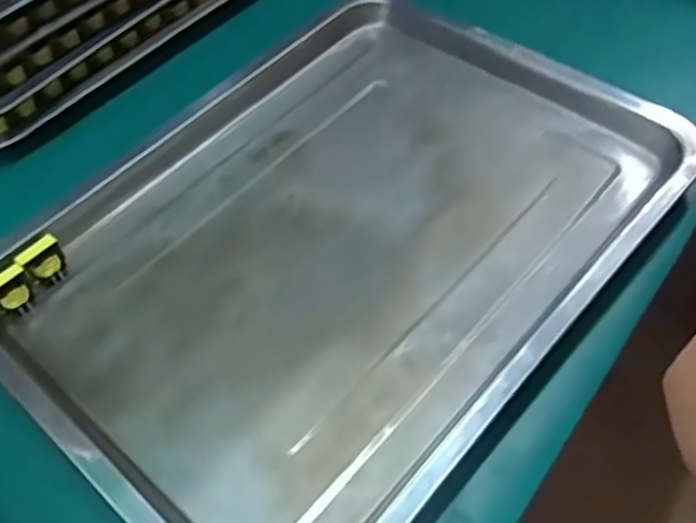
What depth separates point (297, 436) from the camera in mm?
351

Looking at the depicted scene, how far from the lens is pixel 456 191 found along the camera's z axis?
1.488 feet

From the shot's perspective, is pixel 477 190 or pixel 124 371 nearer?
pixel 124 371

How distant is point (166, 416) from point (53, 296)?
11.2 centimetres

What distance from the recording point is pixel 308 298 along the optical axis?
0.41 metres

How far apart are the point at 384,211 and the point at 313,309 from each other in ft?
0.29

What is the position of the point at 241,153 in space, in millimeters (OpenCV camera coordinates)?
(-73, -73, 478)

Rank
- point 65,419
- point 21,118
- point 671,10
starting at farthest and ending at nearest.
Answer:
point 671,10, point 21,118, point 65,419

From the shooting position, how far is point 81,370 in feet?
1.25

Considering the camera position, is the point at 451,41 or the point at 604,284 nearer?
the point at 604,284

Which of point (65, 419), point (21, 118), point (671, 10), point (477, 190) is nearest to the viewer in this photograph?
point (65, 419)

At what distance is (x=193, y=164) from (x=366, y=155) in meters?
0.12

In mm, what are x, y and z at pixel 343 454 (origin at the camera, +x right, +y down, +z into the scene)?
(-2, 94, 342)

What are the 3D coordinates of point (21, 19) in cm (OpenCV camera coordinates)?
(-22.4, -16.5, 47.6)

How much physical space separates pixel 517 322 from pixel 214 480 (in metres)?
0.18

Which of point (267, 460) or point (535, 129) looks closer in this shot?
point (267, 460)

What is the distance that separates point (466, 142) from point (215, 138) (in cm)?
17.4

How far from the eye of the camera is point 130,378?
0.38m

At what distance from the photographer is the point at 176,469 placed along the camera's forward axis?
34.3 centimetres

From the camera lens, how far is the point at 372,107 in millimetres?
508

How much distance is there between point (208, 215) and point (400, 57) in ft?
0.66

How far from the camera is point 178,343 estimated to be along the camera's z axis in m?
0.39

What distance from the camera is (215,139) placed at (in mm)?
487
